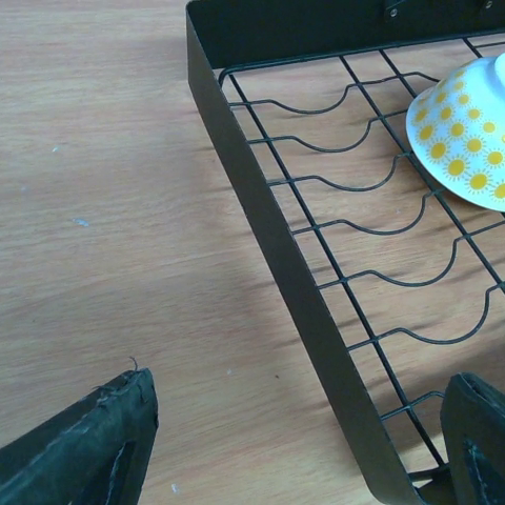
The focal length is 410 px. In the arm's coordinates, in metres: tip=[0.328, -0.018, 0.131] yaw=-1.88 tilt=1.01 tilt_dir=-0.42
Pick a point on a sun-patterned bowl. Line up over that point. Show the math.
Sun-patterned bowl: pixel (493, 132)
Where the gripper would land: (254, 448)
Offset right in the image ≈ 0.126 m
Offset up in the image ≈ 0.168 m
Image right, in the arm's axes = (cos(yaw), sin(yaw)) = (cos(-1.88), sin(-1.88)) = (-0.304, -0.953)
Image up, in the arm's axes = (-sin(yaw), cos(yaw)) = (0.953, -0.304)
Move = offset right × image right + offset up × image up = 0.126 × (-0.304, -0.953) + 0.168 × (0.953, -0.304) = (0.122, -0.171) m
Target = tip + move = (0.328, -0.018) + (0.122, -0.171) = (0.450, -0.189) m
Length of the move = √(0.122² + (-0.171)²) = 0.210 m
Lined up already (within 0.02 m)? 0.210 ≥ 0.02, so no
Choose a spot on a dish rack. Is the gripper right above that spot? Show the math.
Dish rack: pixel (419, 425)
Where the gripper would land: (254, 448)
Offset right in the image ≈ 0.082 m
Offset up in the image ≈ 0.013 m
Image right, in the arm's axes = (cos(yaw), sin(yaw)) = (cos(-1.88), sin(-1.88)) = (-0.304, -0.953)
Image up, in the arm's axes = (-sin(yaw), cos(yaw)) = (0.953, -0.304)
Move = offset right × image right + offset up × image up = 0.082 × (-0.304, -0.953) + 0.013 × (0.953, -0.304) = (-0.013, -0.082) m
Target = tip + move = (0.328, -0.018) + (-0.013, -0.082) = (0.315, -0.100) m
Length of the move = √((-0.013)² + (-0.082)²) = 0.083 m
Lined up (within 0.02 m)? 0.083 ≥ 0.02, so no
